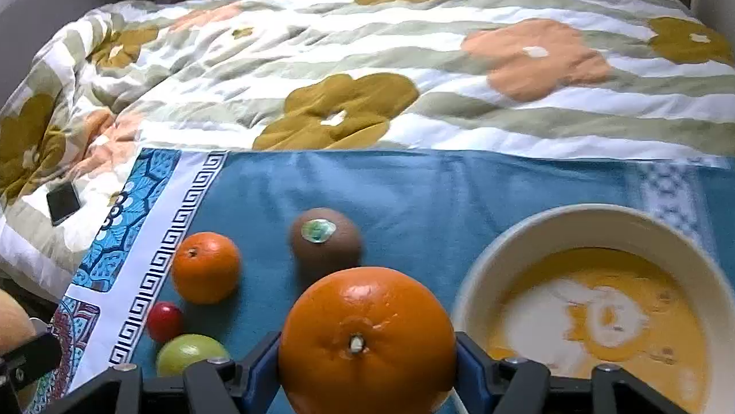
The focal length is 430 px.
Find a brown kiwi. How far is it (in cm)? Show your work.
Pixel: (327, 244)
Opposite edges: (293, 253), (357, 228)
Span in the image = √((357 − 293)² + (253 − 228)²) = 69 px
True span ≈ 5.0 cm
Depth = focal length × true span ÷ span in the image = 430 × 5.0 ÷ 69 = 31.2 cm
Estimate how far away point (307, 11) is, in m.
1.02
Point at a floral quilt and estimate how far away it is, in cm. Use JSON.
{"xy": [531, 58], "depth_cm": 71.7}
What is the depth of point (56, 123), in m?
0.85
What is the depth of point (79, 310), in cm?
35.7
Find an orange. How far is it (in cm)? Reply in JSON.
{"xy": [368, 343], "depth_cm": 11.1}
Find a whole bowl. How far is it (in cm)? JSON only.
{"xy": [579, 226], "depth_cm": 27.3}
